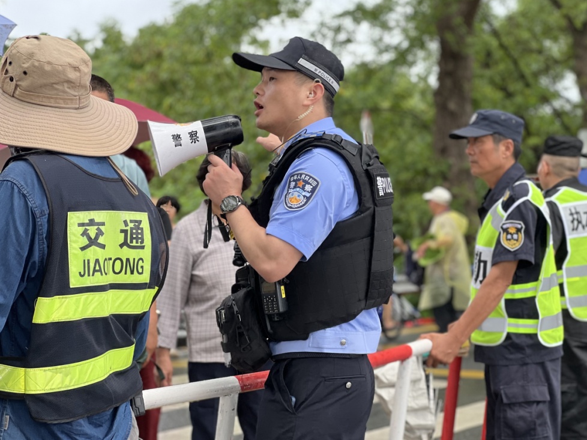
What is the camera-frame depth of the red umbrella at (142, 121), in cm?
435.2
